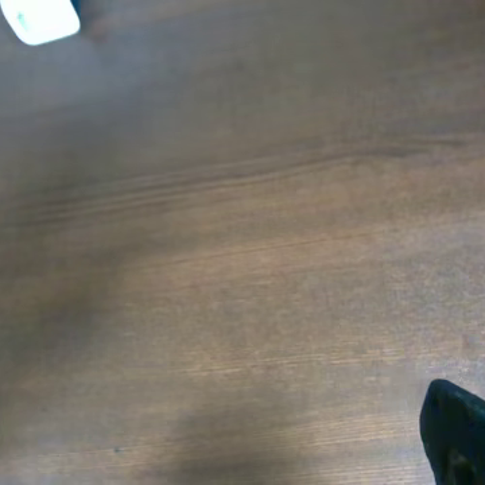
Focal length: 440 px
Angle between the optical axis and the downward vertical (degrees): 24 deg
